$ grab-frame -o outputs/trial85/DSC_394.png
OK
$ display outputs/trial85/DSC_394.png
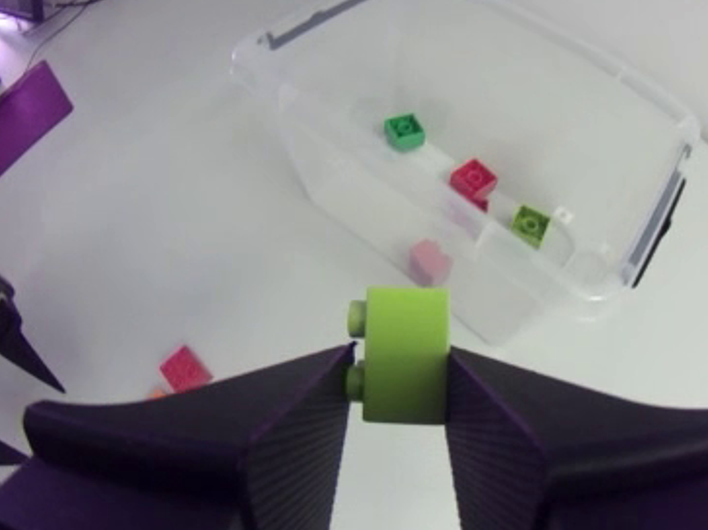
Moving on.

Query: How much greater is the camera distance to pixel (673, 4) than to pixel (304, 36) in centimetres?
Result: 5.3
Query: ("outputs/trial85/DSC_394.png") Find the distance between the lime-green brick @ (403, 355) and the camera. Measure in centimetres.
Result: 10.0
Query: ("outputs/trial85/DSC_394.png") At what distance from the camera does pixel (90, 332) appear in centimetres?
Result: 37.2
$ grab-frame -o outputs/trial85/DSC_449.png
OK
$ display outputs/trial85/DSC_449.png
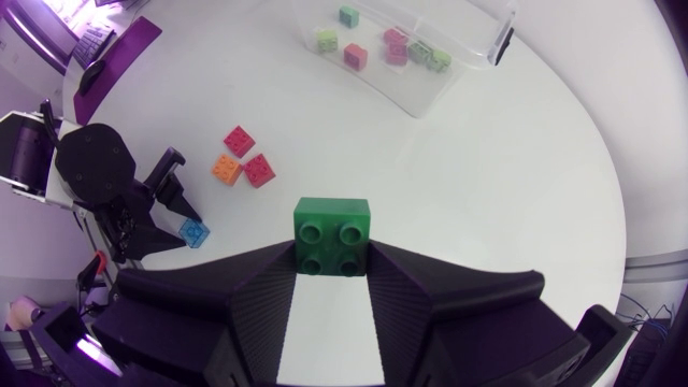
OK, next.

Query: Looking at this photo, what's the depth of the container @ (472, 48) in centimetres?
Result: 15.6
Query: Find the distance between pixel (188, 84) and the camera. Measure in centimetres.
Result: 36.3
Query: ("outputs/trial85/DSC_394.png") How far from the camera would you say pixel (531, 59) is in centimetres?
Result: 29.2
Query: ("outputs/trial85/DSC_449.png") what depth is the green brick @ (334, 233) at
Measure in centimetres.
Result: 9.4
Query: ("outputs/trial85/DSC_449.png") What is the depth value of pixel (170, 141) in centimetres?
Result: 33.7
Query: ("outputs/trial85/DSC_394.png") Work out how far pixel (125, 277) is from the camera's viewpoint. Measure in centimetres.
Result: 39.6
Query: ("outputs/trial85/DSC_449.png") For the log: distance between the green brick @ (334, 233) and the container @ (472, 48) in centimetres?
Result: 18.2
